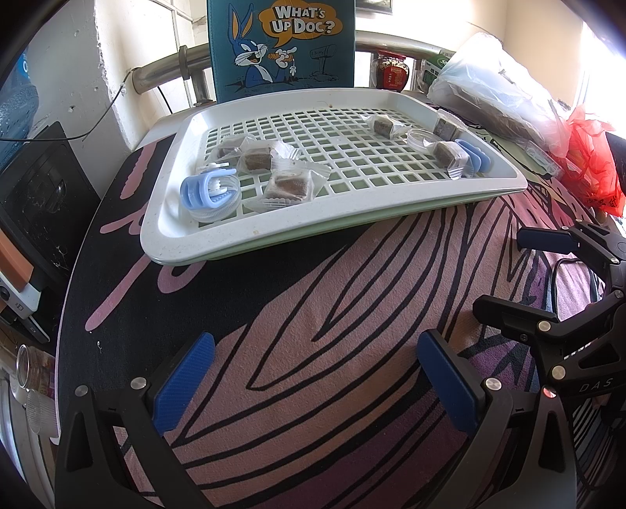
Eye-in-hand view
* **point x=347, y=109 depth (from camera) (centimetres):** 28.1
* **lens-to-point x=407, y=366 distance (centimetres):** 10.5
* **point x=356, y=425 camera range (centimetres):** 8.9
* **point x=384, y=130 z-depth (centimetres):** 21.5
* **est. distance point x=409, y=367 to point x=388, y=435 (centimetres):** 3.6
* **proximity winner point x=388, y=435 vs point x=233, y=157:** point x=388, y=435
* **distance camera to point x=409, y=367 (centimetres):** 10.4
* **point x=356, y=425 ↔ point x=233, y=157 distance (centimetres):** 19.6
